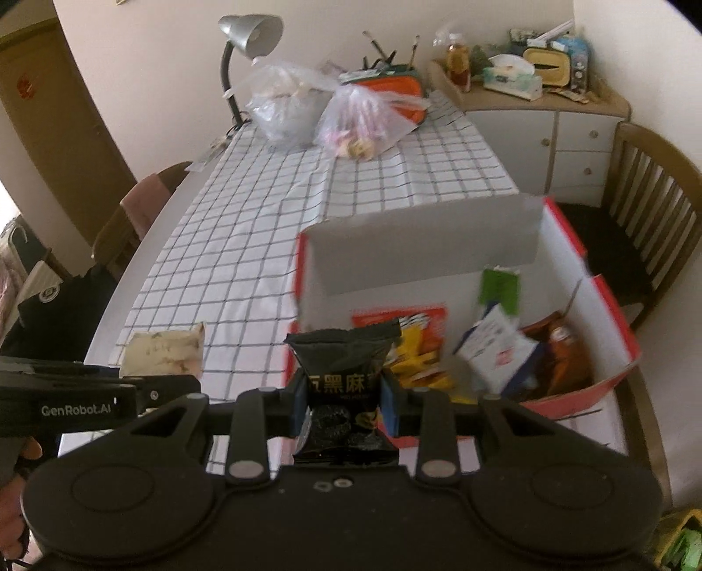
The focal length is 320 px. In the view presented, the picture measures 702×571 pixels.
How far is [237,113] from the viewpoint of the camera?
0.87 metres

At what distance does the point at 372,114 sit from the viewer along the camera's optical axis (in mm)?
550

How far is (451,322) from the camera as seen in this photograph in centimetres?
35.0

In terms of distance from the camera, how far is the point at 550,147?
0.73 meters

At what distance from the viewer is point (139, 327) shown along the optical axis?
0.47 meters

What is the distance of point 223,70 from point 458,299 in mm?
912

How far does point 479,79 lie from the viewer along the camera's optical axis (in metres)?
0.76

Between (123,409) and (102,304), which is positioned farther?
(102,304)

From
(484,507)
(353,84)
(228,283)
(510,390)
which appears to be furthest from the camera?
(353,84)

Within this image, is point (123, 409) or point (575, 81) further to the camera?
point (575, 81)

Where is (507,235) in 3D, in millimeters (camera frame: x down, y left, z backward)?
(-72, -188, -337)

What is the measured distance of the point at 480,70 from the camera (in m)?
0.73

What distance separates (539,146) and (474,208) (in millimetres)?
684

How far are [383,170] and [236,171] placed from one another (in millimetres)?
387

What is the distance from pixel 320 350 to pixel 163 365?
4.29 inches

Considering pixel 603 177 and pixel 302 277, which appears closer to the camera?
pixel 302 277

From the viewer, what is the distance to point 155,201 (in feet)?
2.81

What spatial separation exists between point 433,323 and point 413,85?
547 mm

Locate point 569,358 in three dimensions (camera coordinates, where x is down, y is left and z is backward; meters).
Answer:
(0.052, -0.196, -0.232)

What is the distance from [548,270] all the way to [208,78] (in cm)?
114.3

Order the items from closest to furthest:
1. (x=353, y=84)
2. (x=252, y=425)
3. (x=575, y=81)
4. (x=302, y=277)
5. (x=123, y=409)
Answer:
(x=252, y=425) → (x=123, y=409) → (x=302, y=277) → (x=353, y=84) → (x=575, y=81)

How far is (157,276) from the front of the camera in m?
0.54

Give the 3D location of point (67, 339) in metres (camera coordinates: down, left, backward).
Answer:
(0.106, 0.721, -0.617)
